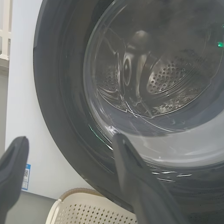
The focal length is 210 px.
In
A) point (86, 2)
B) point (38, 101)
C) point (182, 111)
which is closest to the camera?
point (86, 2)

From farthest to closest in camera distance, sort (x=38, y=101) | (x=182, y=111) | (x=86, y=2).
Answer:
(x=182, y=111) → (x=38, y=101) → (x=86, y=2)

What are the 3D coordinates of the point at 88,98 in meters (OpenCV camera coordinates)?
(-0.053, -0.029, 0.465)

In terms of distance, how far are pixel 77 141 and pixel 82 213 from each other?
8.53 inches

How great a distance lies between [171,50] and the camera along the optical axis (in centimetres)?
45.5

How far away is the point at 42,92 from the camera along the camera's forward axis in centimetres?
41.5

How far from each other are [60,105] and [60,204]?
23.1 centimetres

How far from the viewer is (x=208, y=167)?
496 millimetres

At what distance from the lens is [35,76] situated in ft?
1.32

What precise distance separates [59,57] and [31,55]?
0.210 feet

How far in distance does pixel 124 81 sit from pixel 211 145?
252mm

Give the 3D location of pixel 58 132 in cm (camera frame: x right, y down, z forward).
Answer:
(-11.7, 4.6, 45.7)

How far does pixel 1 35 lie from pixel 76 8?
3.822 feet

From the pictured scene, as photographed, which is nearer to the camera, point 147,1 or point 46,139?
point 147,1

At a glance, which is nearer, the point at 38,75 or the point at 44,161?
the point at 38,75

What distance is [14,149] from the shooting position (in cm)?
8.4

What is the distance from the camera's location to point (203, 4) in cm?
39.6

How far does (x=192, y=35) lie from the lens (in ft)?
1.42

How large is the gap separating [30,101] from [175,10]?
336mm

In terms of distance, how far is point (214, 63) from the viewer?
45.7 cm

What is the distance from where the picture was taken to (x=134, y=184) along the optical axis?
0.258 feet

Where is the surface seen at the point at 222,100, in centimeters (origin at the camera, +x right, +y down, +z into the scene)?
(22.7, -2.3, 48.2)

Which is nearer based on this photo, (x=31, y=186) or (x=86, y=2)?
(x=86, y=2)
